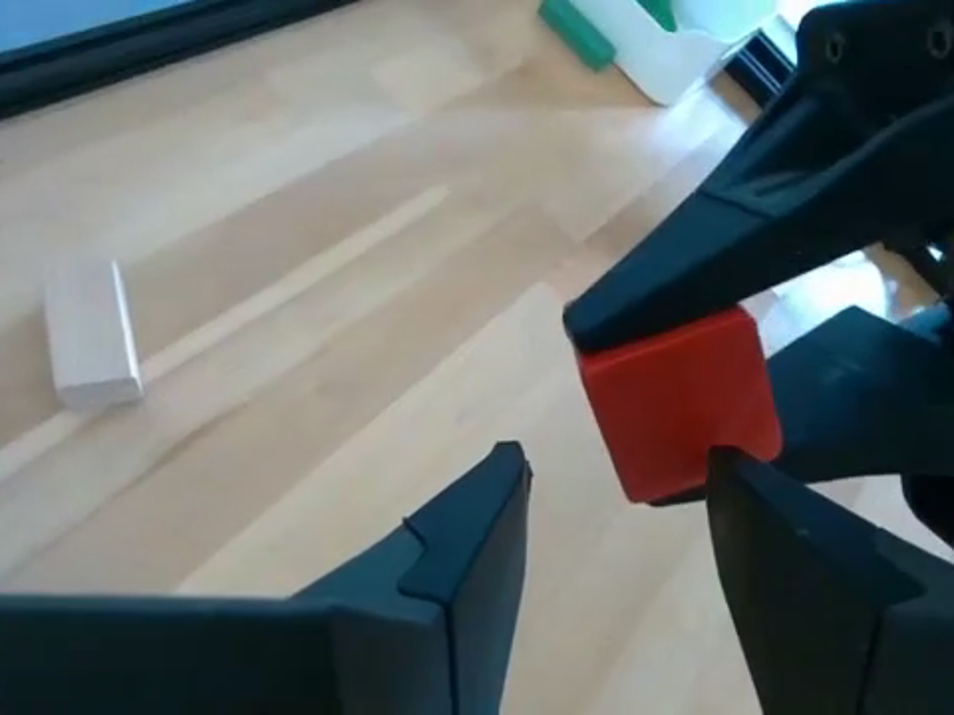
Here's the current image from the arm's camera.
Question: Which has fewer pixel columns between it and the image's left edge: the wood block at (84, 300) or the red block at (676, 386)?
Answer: the wood block

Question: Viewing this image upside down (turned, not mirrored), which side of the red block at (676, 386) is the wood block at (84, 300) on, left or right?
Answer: right

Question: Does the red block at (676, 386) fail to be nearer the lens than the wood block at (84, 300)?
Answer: no

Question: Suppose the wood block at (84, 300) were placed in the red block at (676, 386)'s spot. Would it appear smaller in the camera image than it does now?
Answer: no

